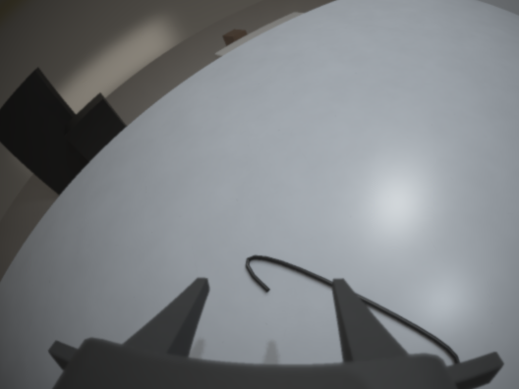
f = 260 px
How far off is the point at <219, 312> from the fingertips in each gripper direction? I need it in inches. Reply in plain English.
2.2 inches left, 4.0 inches down and 3.3 inches forward in the hand's frame.
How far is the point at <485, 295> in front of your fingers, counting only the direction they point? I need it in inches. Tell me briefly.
Roughly 2.0 inches ahead of the tips.
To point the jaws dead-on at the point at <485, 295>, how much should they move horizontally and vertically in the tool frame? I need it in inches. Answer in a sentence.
Move 6.6 inches right and 2.6 inches down to align with the point at <485, 295>.
